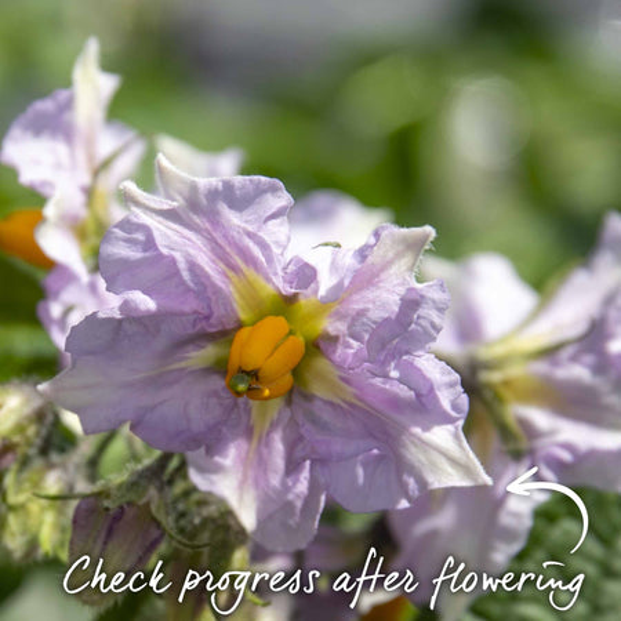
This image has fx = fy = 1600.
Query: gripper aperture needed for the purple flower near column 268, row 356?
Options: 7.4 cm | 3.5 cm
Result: 3.5 cm
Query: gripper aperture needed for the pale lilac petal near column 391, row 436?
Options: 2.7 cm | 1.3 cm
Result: 1.3 cm
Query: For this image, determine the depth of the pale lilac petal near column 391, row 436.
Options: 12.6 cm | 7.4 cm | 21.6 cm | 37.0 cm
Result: 12.6 cm
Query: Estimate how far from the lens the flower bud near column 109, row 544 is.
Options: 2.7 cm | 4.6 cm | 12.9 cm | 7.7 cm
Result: 12.9 cm
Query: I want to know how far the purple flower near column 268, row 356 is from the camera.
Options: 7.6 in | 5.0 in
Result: 5.0 in
